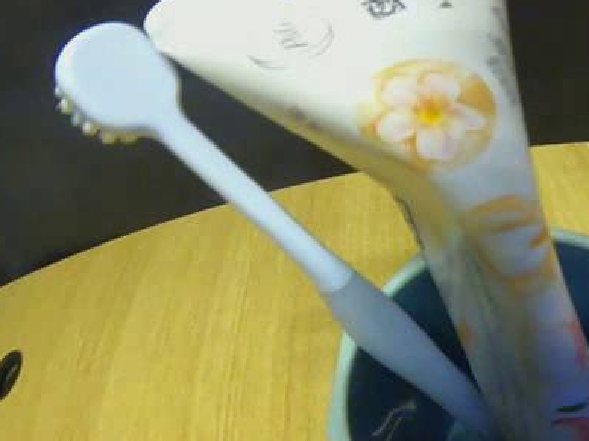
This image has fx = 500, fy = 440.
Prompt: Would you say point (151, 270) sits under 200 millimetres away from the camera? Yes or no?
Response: no

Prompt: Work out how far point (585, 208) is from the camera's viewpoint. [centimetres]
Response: I'd say 23.8 centimetres.

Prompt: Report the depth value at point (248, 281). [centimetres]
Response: I'd estimate 30.9 centimetres.

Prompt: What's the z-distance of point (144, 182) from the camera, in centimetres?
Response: Close to 29.3 centimetres.

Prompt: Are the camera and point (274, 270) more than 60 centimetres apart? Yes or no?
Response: no

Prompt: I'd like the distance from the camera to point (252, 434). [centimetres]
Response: 22.3 centimetres from the camera.

